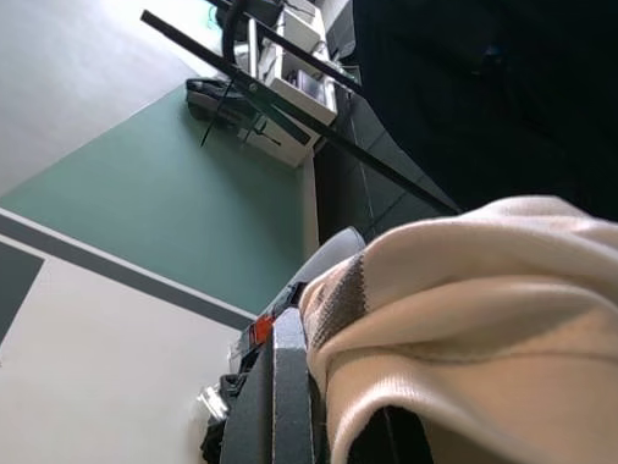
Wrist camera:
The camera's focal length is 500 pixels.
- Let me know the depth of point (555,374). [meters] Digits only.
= 0.066
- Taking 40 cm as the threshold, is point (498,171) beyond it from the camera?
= yes
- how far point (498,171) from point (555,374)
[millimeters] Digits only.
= 555
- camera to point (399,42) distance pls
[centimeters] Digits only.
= 54.4
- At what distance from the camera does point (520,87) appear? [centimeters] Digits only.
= 57.9
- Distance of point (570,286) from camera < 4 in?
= yes
